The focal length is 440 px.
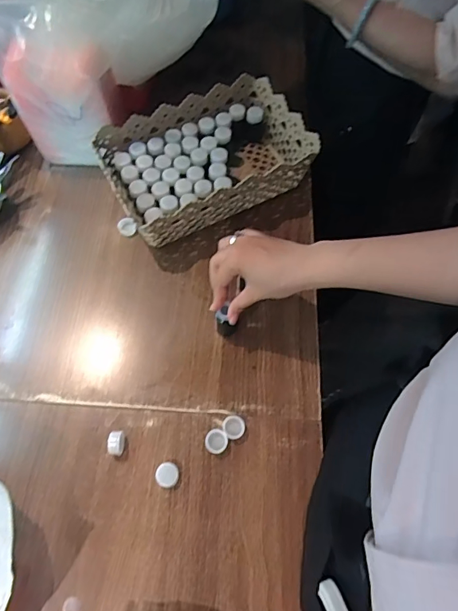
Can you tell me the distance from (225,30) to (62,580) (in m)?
0.897

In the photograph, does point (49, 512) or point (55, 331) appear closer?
point (49, 512)

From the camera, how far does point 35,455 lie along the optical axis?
52.7 centimetres

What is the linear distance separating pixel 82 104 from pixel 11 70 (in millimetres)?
97

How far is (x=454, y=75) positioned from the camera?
1.779ft

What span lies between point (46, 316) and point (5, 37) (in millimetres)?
367

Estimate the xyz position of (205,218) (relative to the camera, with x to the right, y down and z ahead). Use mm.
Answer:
(-35, -129, 635)

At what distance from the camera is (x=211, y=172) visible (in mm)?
646

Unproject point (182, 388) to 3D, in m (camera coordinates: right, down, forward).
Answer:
(-0.060, 0.104, 0.566)

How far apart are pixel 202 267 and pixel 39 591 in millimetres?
420

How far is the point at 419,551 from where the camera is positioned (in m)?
0.206

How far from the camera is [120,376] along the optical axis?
56.9cm

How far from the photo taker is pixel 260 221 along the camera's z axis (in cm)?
67.4

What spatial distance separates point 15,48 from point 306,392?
1.911 ft

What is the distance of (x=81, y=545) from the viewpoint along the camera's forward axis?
0.496m

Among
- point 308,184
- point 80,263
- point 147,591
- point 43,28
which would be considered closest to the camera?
point 147,591

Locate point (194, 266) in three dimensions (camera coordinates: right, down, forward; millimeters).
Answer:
(-50, -58, 633)

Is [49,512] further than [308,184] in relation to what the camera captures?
No

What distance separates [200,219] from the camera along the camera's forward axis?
0.634 m

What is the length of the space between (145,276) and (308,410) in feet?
0.941

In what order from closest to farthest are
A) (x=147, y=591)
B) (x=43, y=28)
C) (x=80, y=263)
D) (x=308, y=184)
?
(x=147, y=591) → (x=43, y=28) → (x=80, y=263) → (x=308, y=184)

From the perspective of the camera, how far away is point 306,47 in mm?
827

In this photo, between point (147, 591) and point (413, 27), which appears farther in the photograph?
point (413, 27)
